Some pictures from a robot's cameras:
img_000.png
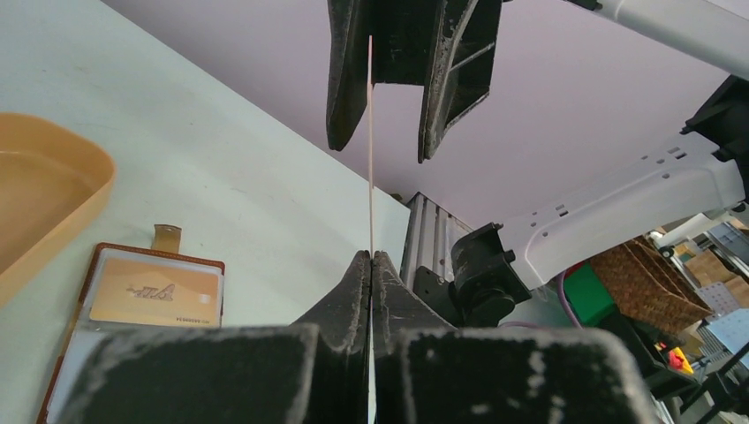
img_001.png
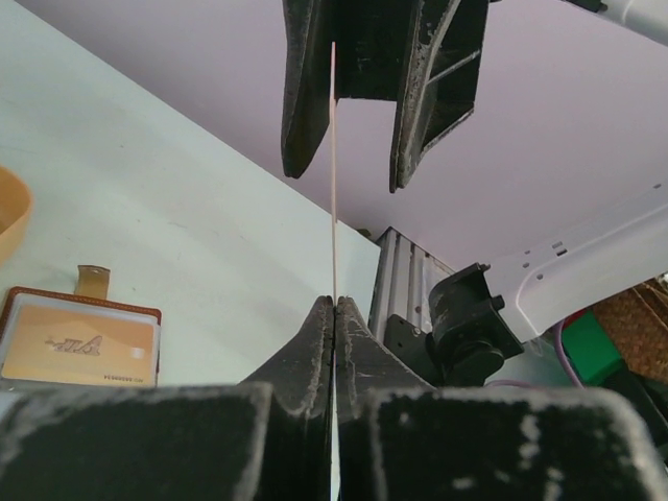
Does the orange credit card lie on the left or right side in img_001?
Left
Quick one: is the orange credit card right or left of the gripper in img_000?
Left
